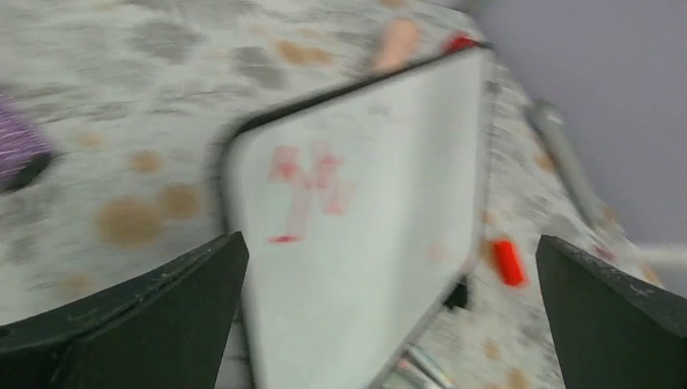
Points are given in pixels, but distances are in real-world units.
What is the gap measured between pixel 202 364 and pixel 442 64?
0.873 feet

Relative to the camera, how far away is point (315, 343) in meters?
0.27

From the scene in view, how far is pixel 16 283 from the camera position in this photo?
292mm

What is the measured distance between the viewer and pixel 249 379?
0.23 metres

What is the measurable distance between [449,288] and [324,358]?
193mm

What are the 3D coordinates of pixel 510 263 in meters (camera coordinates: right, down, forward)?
(0.183, 0.075, 0.529)

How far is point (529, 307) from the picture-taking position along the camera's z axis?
1.715 feet

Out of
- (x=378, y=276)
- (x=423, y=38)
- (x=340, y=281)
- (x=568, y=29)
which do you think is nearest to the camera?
(x=340, y=281)

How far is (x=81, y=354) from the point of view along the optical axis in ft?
0.25

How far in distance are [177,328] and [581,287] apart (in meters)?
0.09

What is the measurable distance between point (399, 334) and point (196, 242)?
15.9 centimetres

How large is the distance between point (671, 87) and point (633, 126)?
82 millimetres

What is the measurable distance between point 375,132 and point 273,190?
0.08 metres

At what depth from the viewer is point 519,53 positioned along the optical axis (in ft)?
2.97

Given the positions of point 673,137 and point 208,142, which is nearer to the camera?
point 208,142

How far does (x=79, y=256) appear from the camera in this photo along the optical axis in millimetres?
317

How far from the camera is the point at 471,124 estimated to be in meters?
0.40

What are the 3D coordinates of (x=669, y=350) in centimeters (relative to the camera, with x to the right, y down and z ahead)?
(5.0, 2.4, 7.1)

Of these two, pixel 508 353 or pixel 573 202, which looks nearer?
pixel 508 353

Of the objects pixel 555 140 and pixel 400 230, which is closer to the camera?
pixel 400 230

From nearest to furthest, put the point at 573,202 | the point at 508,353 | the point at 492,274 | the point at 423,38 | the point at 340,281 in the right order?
the point at 340,281 → the point at 508,353 → the point at 492,274 → the point at 573,202 → the point at 423,38

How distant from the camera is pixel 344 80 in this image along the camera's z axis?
58.2 cm

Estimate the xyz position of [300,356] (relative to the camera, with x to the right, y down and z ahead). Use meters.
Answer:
(-0.021, 0.082, 0.259)
